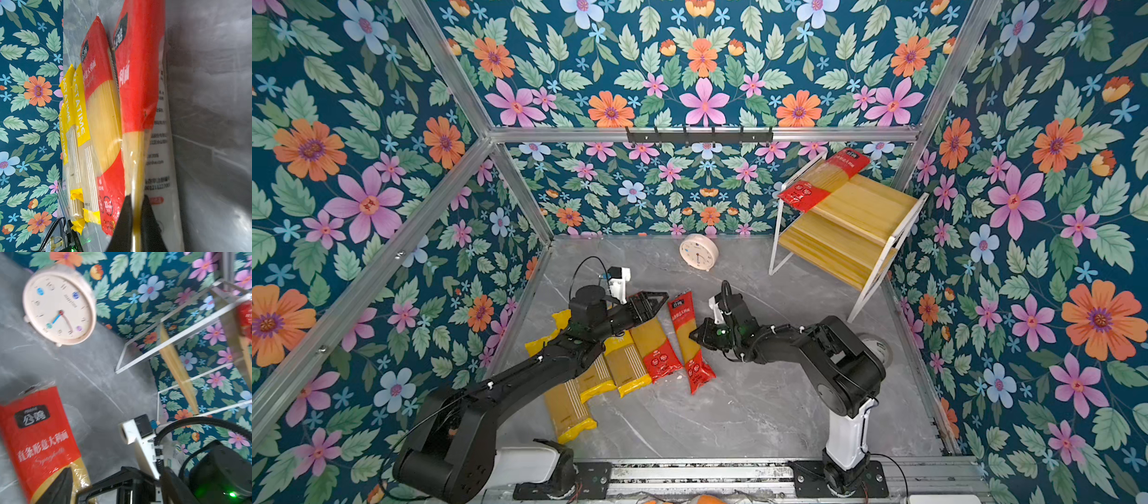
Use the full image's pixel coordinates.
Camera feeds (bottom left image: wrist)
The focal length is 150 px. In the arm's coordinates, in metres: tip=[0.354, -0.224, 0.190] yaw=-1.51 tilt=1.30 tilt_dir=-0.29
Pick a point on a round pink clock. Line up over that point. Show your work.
Round pink clock: pixel (60, 305)
Spot straight below the gripper: (1, 497)
Offset right in the image ≈ -0.047 m (as if seen from straight overhead; perspective puts the point's pixel right of the landing spot)
Offset up in the image ≈ 0.259 m
Image right, in the arm's axes = (cos(yaw), sin(yaw)) = (cos(-1.51), sin(-1.51)) = (0.061, -0.998)
Image up, in the arm's axes = (-sin(yaw), cos(yaw)) = (0.998, 0.061)
Move = offset right · image right + offset up · image up = -0.047 · (0.061, -0.998) + 0.259 · (0.998, 0.061) = (0.256, 0.063) m
New position = tip + move = (0.354, -0.224) + (0.256, 0.063) = (0.610, -0.161) m
Length of the move = √(0.256² + 0.063²) = 0.264 m
Lined up before the move (within 0.02 m)? 0.264 ≥ 0.02, so no
